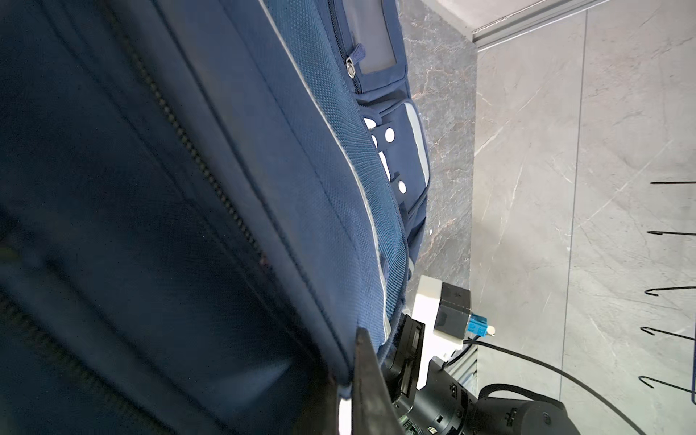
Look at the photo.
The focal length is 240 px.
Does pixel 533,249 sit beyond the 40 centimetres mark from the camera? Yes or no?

yes

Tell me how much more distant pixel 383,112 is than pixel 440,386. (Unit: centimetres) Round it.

5

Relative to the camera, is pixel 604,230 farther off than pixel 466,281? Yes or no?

no

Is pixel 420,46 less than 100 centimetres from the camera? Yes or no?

yes

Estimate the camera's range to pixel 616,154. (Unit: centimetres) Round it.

45

